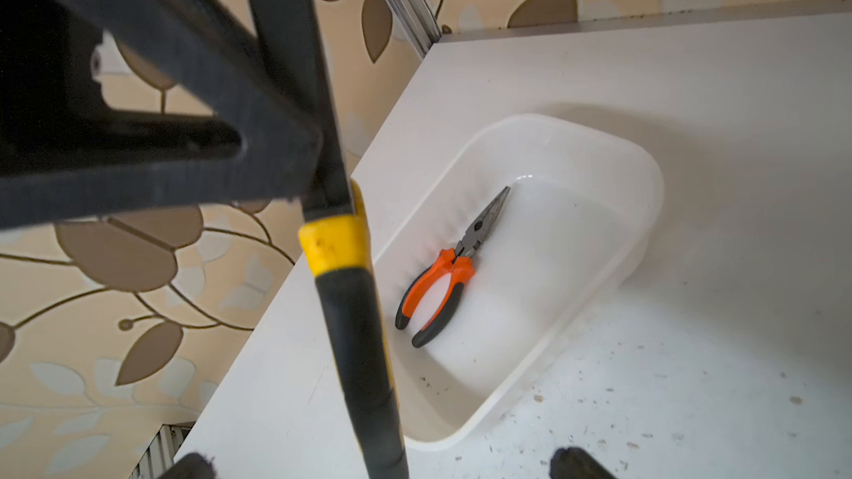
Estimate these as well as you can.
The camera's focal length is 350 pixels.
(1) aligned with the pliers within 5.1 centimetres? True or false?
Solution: false
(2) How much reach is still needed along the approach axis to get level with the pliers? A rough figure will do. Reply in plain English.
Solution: Approx. 24 centimetres.
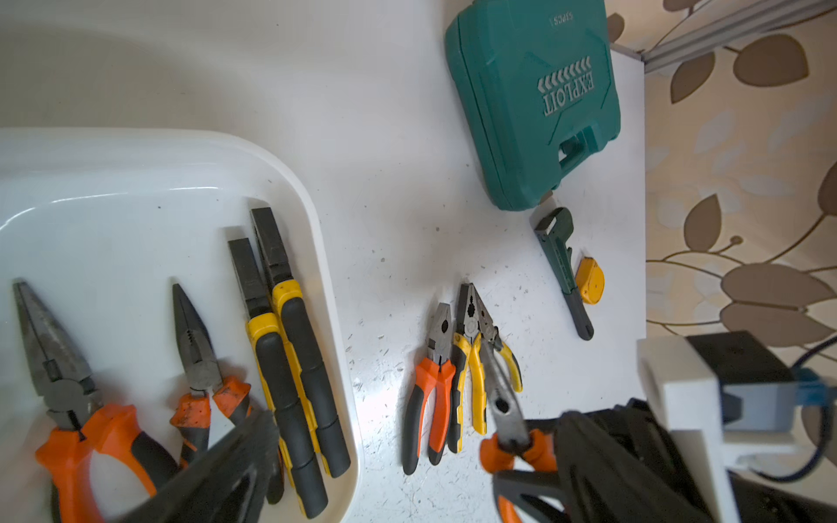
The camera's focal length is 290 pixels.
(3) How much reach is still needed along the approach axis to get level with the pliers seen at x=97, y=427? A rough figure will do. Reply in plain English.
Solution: Approx. 4 centimetres.
